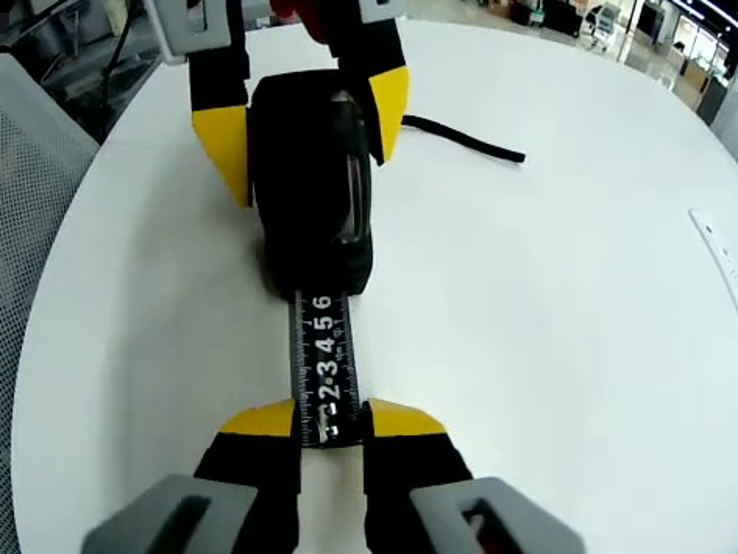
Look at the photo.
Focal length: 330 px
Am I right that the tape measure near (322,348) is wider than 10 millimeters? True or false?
True.
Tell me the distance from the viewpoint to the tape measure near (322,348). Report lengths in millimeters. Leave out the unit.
126
